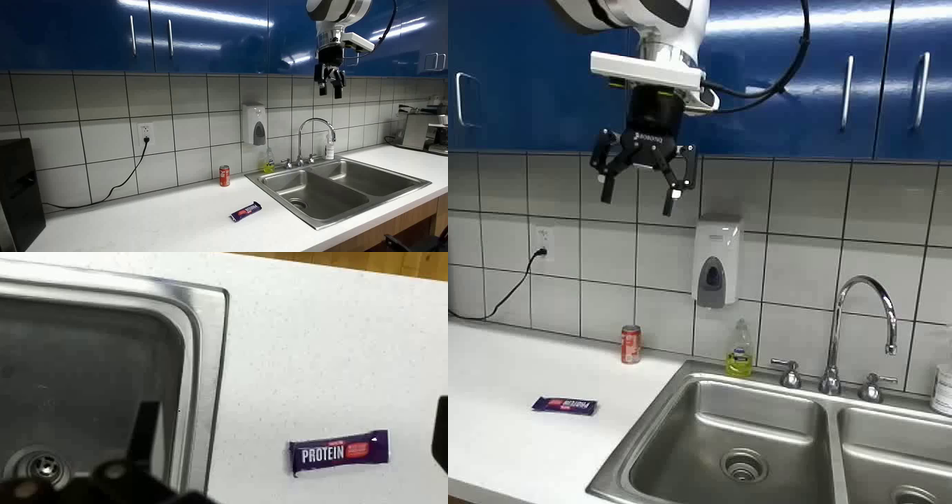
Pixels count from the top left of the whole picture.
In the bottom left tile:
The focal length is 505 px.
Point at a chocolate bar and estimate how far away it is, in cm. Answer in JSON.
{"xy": [341, 453], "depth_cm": 67.5}
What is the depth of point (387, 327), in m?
0.663
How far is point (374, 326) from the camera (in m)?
0.660
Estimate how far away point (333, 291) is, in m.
0.642
